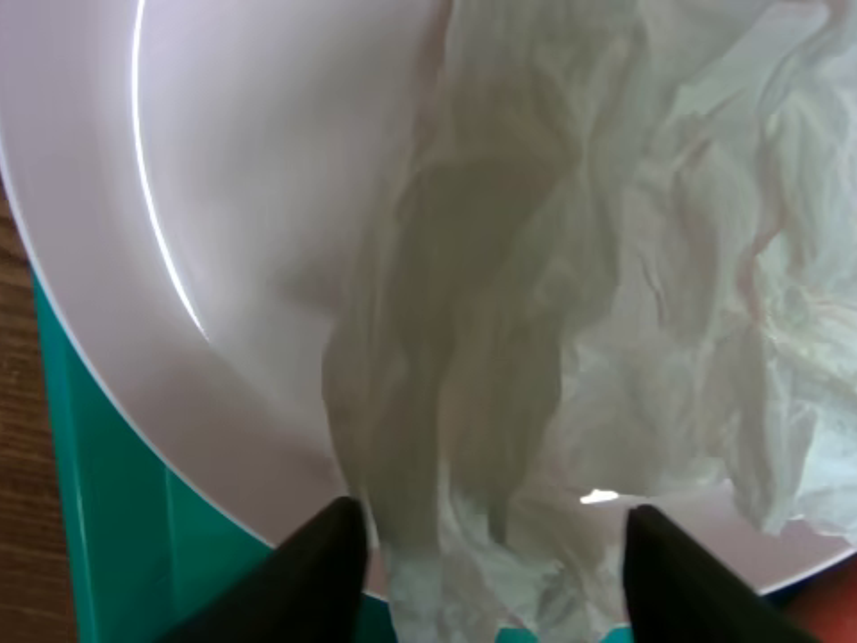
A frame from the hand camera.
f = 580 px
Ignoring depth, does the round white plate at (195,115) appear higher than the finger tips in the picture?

Yes.

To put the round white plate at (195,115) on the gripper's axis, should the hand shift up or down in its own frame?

In the end effector's frame, the vertical direction toward the round white plate at (195,115) is up.

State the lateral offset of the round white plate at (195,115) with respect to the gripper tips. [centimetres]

Approximately 5.7 cm to the left.

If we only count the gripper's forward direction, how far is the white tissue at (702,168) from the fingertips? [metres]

0.026 m or so.

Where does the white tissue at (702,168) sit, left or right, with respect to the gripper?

The white tissue at (702,168)? right.

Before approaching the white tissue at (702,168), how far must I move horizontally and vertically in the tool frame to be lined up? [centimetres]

The in-plane displacement from the gripper axis to the white tissue at (702,168) amounts to 3.5 cm to the right and 5.3 cm up.

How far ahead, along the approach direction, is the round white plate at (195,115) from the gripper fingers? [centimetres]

The round white plate at (195,115) is 4.6 cm ahead.

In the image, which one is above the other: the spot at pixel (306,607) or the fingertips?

The fingertips appear above the spot at pixel (306,607) in the image.

